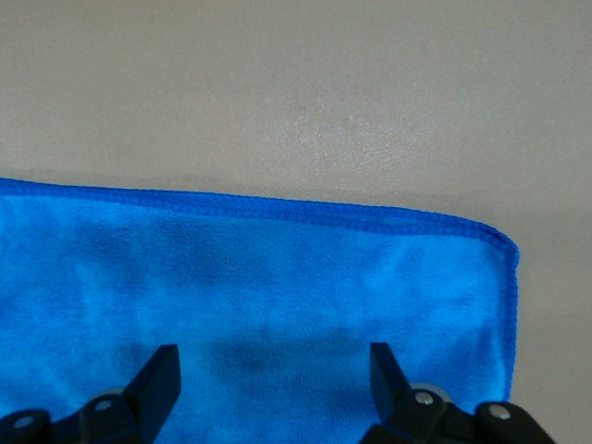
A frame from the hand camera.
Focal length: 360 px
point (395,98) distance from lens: 0.166m.
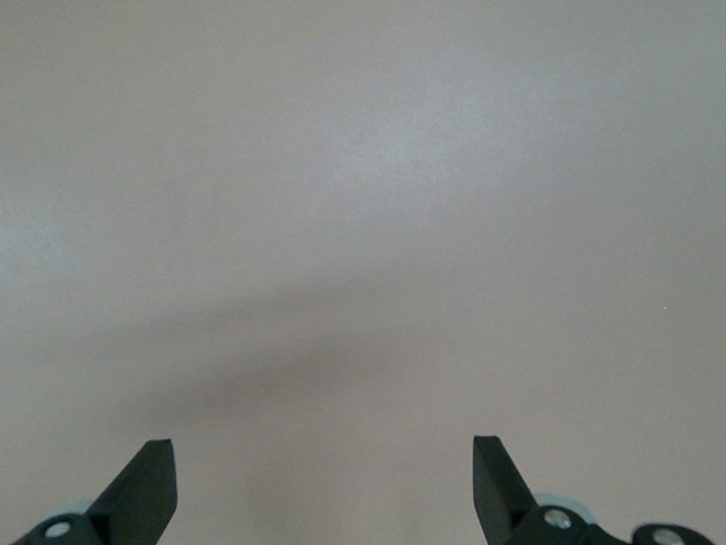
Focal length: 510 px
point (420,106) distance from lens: 0.602m.
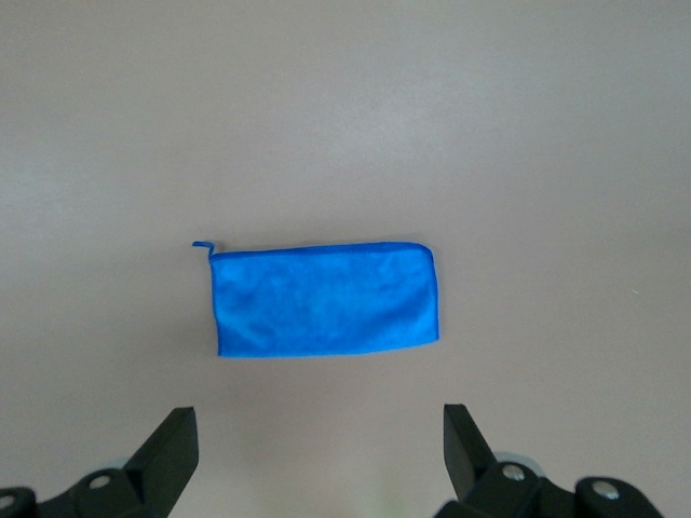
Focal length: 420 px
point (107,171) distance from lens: 0.511m.
